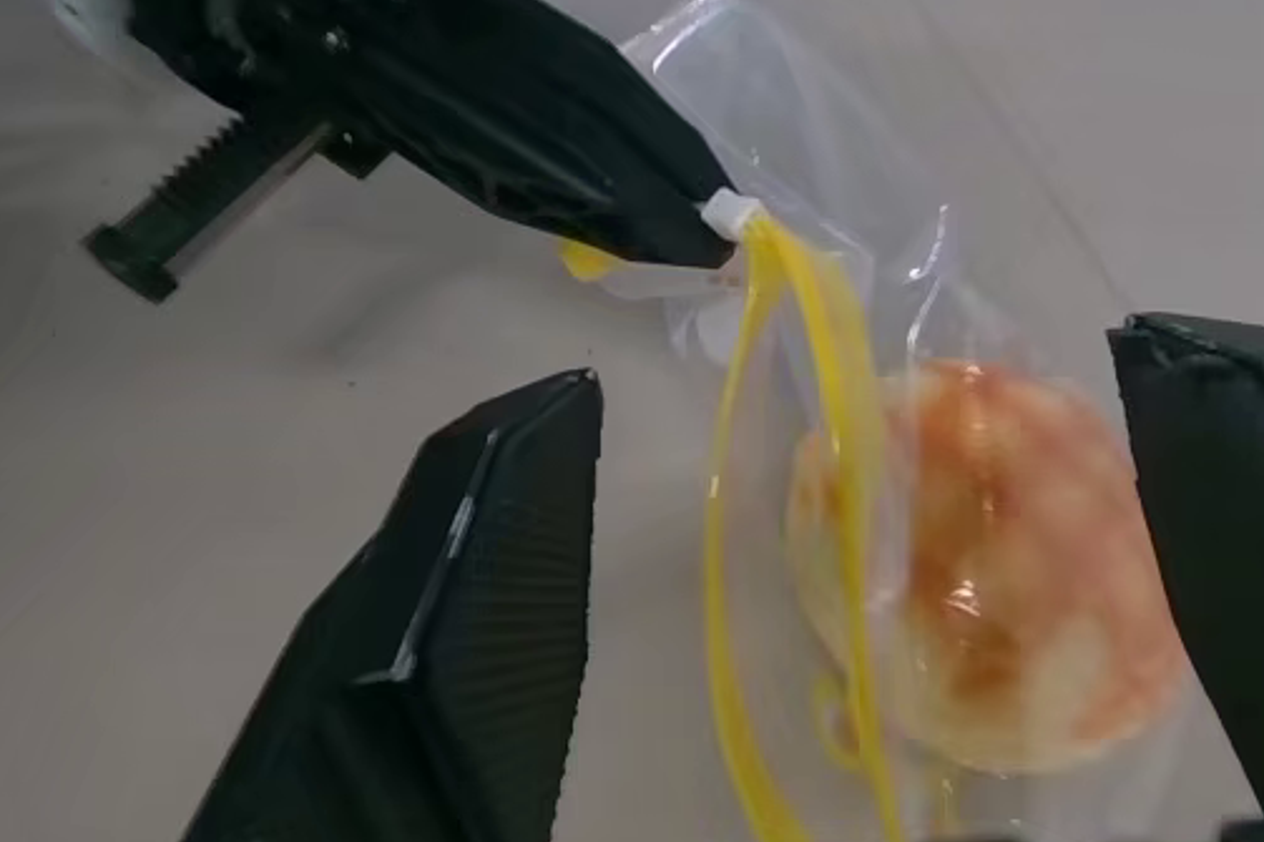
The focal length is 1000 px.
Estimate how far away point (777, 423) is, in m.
0.255
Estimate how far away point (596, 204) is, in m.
0.163
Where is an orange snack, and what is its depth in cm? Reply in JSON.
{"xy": [1034, 647], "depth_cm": 20.4}
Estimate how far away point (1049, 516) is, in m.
0.216
